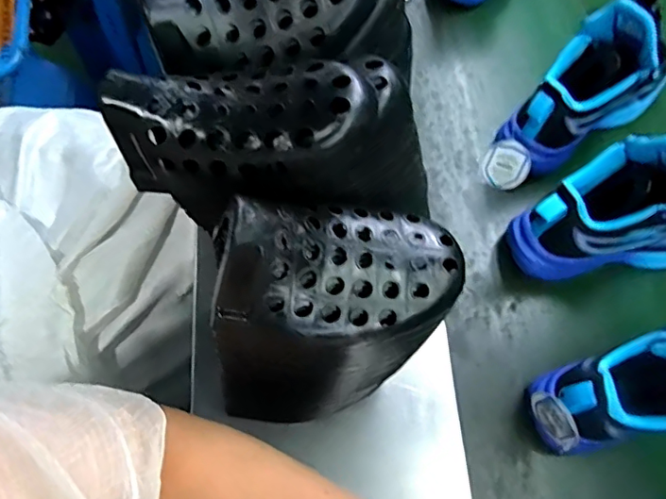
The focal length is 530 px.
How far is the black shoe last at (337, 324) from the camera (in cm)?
36.4
